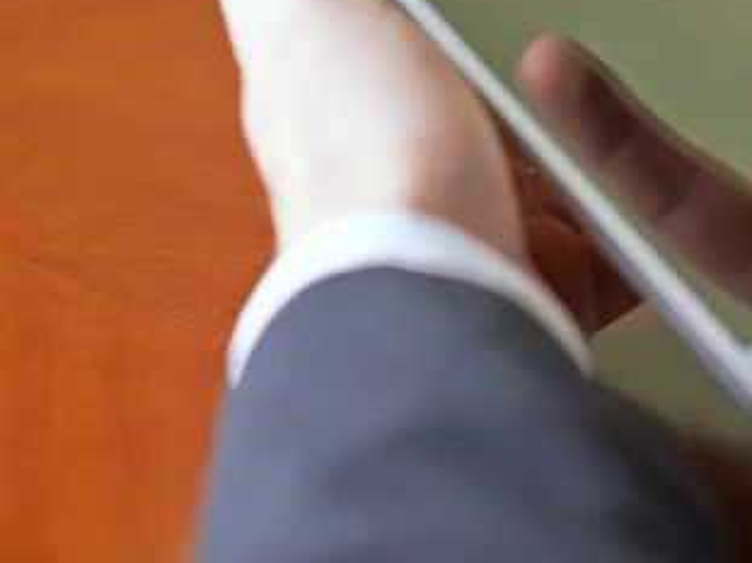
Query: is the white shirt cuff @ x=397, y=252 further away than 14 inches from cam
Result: yes
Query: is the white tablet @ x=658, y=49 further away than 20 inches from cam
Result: yes
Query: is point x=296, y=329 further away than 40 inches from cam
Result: no
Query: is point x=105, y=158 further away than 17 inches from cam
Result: yes
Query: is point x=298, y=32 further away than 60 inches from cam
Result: no
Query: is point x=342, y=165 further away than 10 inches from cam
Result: yes
